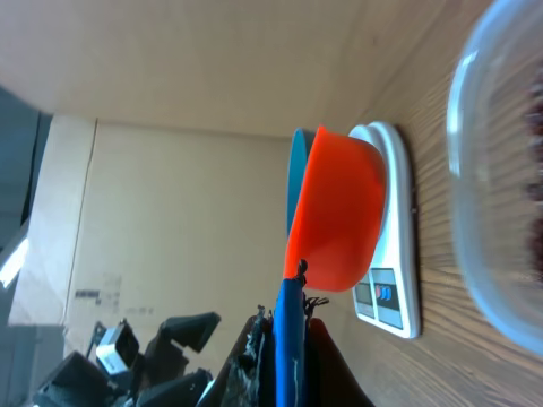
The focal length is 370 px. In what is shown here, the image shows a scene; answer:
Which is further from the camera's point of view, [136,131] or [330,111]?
[136,131]

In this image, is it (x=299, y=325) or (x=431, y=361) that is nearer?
(x=299, y=325)

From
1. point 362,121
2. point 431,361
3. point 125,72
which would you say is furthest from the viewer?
point 125,72

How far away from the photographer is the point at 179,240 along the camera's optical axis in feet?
3.802

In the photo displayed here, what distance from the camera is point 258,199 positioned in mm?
1200

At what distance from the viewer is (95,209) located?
3.750 ft

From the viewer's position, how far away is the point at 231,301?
45.39 inches

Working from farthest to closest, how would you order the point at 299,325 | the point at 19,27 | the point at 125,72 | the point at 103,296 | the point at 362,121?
the point at 103,296 → the point at 125,72 → the point at 19,27 → the point at 362,121 → the point at 299,325

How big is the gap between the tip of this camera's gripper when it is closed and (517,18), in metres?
0.124

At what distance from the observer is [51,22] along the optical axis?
0.645m

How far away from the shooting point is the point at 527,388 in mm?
190

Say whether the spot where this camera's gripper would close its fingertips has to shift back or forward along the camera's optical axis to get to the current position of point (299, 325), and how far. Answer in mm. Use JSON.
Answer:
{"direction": "back", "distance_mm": 18}

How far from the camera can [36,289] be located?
1.095 m

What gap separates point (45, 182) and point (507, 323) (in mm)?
1269

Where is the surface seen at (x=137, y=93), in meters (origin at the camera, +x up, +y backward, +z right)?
(0.271, -0.924, -0.327)

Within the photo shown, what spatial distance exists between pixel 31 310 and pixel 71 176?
396 mm

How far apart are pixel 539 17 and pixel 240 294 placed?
111.5 cm

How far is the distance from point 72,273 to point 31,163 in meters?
1.948

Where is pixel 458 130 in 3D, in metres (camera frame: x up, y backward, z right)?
(0.030, -0.143, 0.076)

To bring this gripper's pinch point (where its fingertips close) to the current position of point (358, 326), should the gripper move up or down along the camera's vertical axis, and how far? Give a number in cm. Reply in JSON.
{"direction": "down", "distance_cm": 13.4}

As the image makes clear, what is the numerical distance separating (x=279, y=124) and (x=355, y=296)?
0.717m

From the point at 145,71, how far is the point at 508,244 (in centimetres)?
78.4

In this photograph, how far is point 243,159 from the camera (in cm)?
121.4

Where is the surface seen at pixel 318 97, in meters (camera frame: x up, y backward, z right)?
(0.254, -0.875, 0.114)

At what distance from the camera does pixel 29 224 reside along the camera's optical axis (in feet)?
3.669

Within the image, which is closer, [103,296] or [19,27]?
[19,27]

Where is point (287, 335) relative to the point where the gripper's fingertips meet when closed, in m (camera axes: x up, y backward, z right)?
(0.008, 0.021, -0.003)
